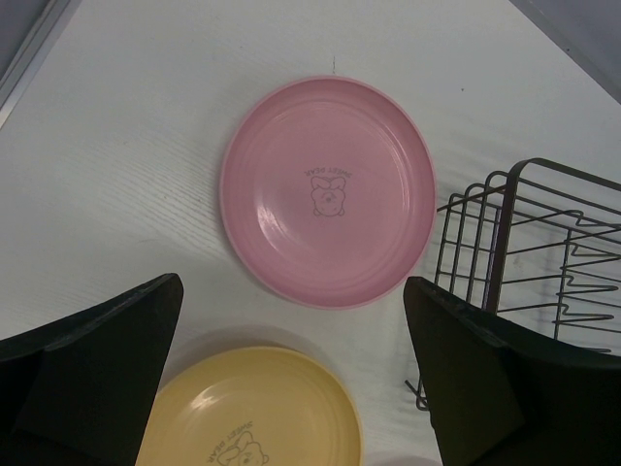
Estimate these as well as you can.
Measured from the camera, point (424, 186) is 36.5 centimetres away.
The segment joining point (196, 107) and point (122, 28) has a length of 7.8 centimetres.
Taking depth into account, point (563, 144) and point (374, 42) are 26.4 centimetres apart.
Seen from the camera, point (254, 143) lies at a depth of 32.0 centimetres.
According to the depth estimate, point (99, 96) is 28.4 centimetres from the camera.
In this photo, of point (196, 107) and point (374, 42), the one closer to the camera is point (196, 107).
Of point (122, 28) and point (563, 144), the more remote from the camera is point (563, 144).
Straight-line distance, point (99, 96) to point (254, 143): 12.2 centimetres.
